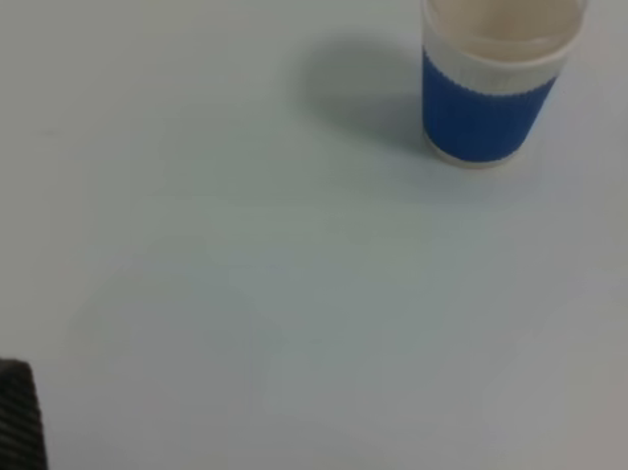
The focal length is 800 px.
[request] What is the depth value of the blue-sleeved cup @ (501, 53)? (Unit: inches)
[reply] roughly 13.0 inches
[request] Compute the depth of the surface at (384, 40) in camera coordinates. (Unit: inches)
[reply] roughly 18.2 inches
[request] 30 inches — is the surface at (221, 122) closer than that to the camera?
[reply] yes
[request] The surface at (151, 258) and the surface at (13, 388): which one is nearer to the camera?
[reply] the surface at (13, 388)
[request] From this vantage point, how far off is the surface at (402, 329)? (Unit: inches)
[reply] roughly 14.4 inches
[request] How much is the distance from the blue-sleeved cup @ (501, 53) to the surface at (151, 258)? (Unit: inches)
[reply] roughly 7.3 inches
